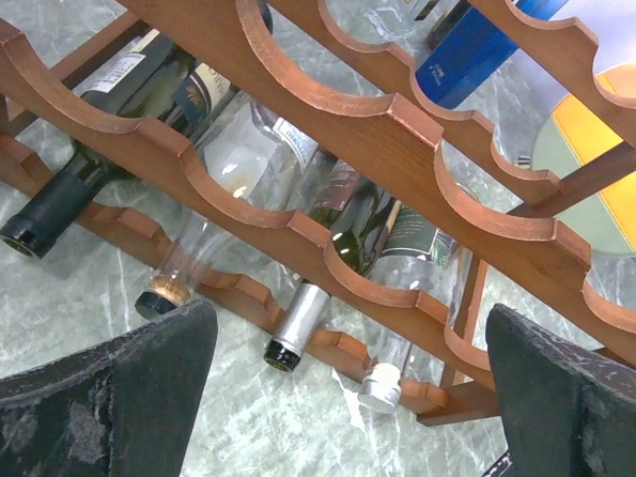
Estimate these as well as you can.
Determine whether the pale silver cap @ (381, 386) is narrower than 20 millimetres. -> nope
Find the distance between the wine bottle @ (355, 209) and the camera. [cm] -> 40.0
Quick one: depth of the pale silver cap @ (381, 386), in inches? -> 14.6
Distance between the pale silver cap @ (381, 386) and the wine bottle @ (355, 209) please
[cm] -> 15.0
